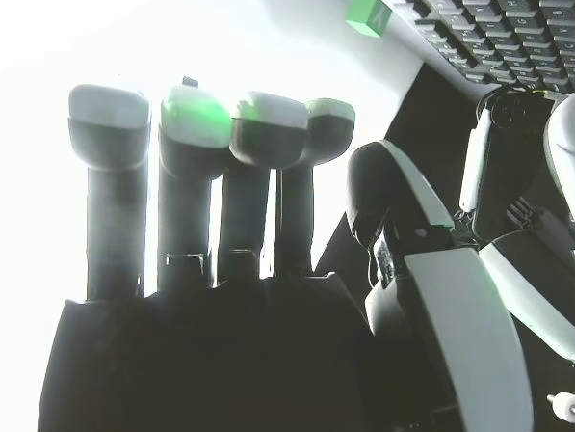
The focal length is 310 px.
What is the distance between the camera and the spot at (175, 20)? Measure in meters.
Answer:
0.323
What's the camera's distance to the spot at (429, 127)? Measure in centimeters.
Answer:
49.8
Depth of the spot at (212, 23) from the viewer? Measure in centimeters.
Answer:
33.6
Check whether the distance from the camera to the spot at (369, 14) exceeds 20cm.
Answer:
yes
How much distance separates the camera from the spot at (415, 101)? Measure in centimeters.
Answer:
48.0
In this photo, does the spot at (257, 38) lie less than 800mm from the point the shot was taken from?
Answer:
yes
